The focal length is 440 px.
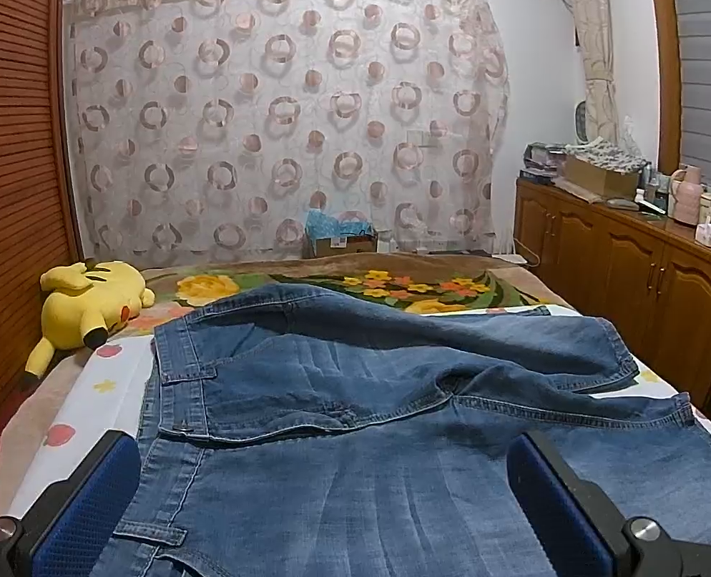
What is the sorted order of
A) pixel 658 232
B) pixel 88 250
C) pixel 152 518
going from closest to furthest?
pixel 152 518
pixel 658 232
pixel 88 250

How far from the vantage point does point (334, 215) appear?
7.345 feet

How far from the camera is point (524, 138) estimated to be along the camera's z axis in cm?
223.9

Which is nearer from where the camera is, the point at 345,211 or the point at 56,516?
the point at 56,516

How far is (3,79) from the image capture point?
0.709 metres

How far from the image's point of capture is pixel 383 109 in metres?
2.098

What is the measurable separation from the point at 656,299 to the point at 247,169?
74.53 inches

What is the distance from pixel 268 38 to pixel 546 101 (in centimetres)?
151.6

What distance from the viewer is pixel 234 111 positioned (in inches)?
77.77

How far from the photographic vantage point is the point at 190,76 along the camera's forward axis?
1.863 meters

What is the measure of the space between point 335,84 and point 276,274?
1.104 metres

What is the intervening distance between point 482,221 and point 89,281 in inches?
76.42

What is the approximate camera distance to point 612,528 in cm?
6.7

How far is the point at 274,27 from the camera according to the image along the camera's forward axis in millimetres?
1861

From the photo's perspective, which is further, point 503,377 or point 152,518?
point 503,377

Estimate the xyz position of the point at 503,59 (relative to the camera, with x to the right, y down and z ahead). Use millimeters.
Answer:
(808, -1223, 2068)

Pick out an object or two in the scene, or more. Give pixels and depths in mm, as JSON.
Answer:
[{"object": "yellow plush toy", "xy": [86, 306], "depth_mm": 897}]

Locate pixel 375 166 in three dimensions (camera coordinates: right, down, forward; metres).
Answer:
(0.107, -0.615, 2.193)
